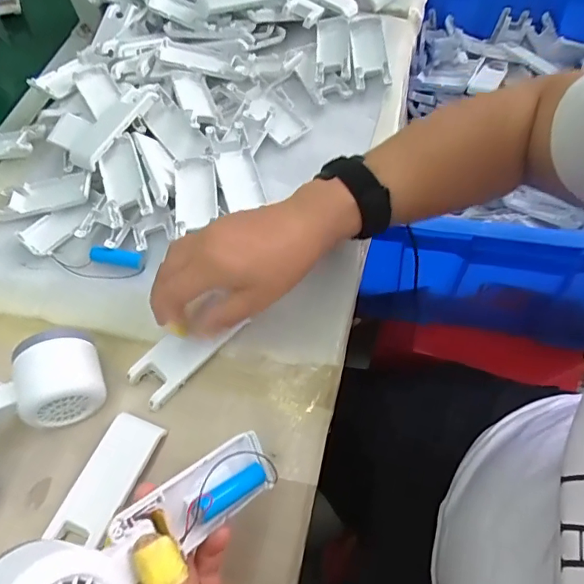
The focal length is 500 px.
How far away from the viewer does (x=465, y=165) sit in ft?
1.199

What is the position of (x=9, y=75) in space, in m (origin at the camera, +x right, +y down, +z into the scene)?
(-0.376, -0.289, 0.663)

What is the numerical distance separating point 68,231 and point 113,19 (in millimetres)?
291

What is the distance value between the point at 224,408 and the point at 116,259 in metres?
0.173

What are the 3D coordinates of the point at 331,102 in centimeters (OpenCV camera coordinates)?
(4.2, -20.4, 53.6)

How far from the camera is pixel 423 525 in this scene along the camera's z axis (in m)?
0.604

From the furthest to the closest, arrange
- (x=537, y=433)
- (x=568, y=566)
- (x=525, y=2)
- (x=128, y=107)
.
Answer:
1. (x=525, y=2)
2. (x=128, y=107)
3. (x=537, y=433)
4. (x=568, y=566)

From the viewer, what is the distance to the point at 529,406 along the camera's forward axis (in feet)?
1.584

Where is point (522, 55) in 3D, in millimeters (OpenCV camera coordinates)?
(354, -365, 766)

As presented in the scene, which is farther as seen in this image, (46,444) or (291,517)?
(46,444)

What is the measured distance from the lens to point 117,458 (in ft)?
1.198

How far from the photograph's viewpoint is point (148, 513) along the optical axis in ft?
0.858

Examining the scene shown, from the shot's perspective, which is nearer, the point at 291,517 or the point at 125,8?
the point at 291,517

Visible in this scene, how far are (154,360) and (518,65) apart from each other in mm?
722

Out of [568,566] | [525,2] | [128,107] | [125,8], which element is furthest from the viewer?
[525,2]

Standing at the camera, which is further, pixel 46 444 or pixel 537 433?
pixel 537 433

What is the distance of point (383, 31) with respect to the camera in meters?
0.564

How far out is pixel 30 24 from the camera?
69.1cm

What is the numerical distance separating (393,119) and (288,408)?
336 mm

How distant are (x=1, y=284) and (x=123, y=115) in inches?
8.05

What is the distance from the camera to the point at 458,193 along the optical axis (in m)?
0.386

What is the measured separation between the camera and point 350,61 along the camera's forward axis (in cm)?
54.7

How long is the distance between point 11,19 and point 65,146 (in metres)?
0.342
